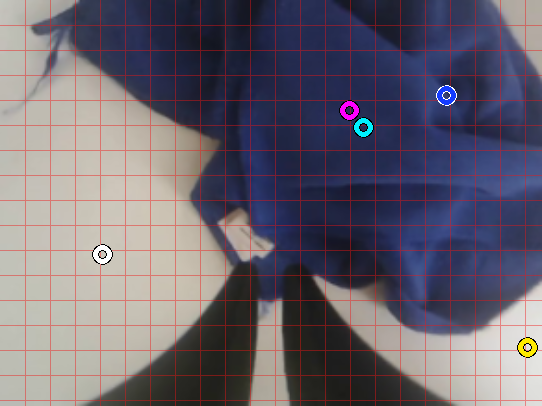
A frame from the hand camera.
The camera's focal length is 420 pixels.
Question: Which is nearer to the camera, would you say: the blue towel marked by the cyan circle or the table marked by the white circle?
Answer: The blue towel.

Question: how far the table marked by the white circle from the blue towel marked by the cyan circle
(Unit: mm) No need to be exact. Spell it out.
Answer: One hundred thirty-seven millimetres.

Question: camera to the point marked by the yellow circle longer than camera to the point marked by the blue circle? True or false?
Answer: True.

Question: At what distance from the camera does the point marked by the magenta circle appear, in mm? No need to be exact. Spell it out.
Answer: One hundred sixty-one millimetres.

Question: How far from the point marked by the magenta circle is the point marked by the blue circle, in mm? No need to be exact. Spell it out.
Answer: Forty-one millimetres.

